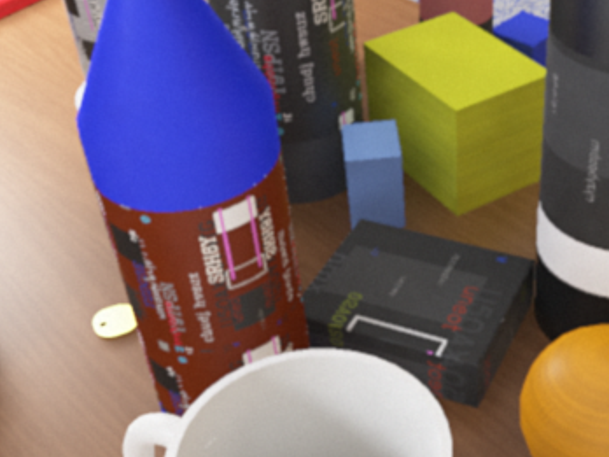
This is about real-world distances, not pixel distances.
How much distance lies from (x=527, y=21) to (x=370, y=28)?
131 millimetres

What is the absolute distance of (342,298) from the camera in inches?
17.91

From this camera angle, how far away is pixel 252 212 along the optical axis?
35.8 centimetres

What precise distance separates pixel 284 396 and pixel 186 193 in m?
0.075

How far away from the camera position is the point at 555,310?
0.443m

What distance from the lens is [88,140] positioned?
1.132 feet

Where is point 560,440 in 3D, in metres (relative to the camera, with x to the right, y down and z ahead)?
(0.093, 0.077, 0.356)

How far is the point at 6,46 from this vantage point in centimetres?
75.5

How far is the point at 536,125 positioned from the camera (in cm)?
53.4

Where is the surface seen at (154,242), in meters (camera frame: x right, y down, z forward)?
(-0.052, 0.005, 0.356)

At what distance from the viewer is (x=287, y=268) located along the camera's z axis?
388 mm

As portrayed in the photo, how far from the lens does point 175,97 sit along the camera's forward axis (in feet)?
1.081

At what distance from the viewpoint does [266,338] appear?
392 mm

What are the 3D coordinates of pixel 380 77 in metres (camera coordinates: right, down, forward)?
(0.043, -0.084, 0.562)
